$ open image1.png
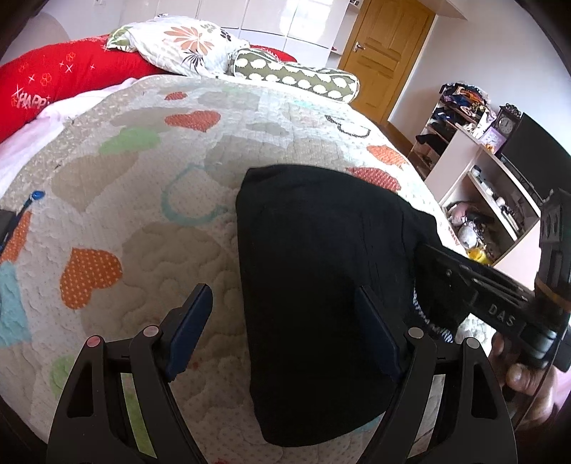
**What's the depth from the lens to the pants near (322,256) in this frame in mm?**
128

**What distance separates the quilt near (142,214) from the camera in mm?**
164

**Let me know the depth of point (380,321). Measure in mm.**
80

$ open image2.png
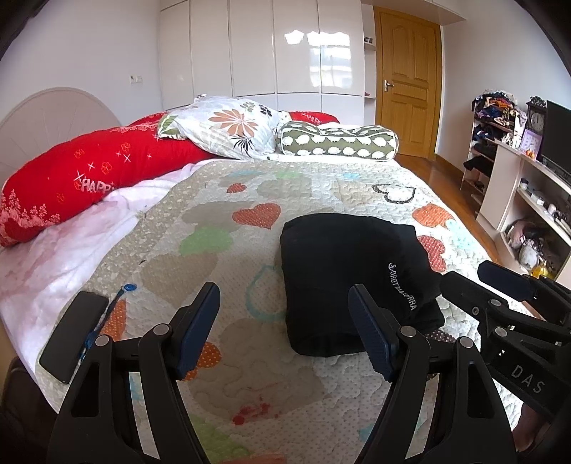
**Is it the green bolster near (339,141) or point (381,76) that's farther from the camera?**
point (381,76)

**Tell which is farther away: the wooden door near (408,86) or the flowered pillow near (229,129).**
wooden door

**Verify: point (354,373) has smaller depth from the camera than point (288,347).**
yes

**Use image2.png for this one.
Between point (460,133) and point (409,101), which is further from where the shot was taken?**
point (409,101)

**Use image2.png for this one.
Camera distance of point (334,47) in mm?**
1463

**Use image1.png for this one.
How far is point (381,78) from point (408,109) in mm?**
521

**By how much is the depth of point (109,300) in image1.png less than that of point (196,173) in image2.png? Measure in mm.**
502

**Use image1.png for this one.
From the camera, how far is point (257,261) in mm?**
127

